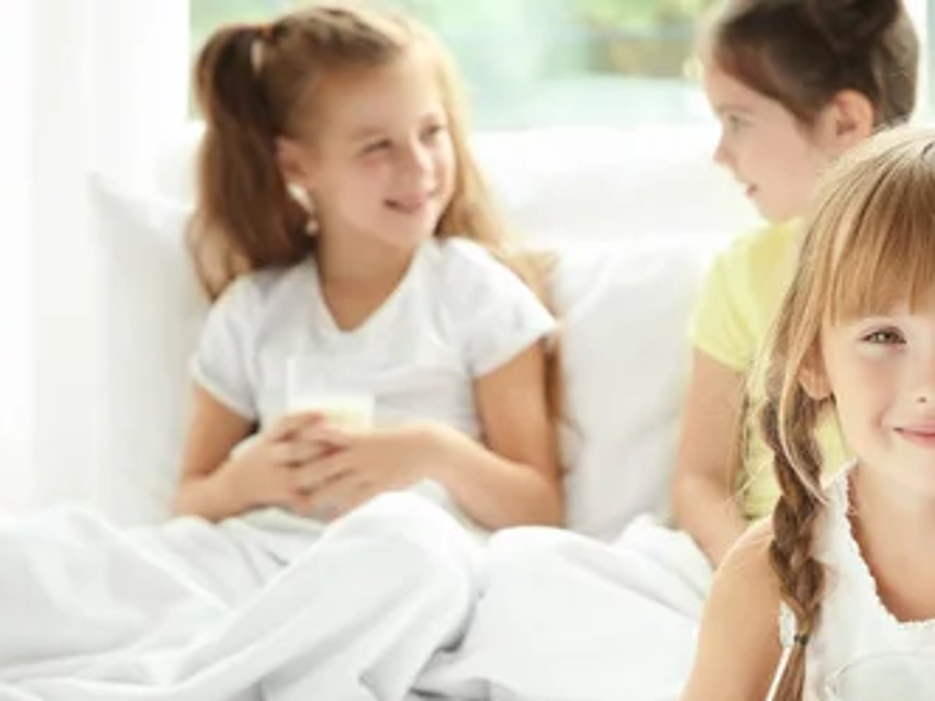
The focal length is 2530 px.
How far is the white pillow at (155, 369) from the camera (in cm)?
277.7
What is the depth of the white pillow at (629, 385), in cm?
267.8
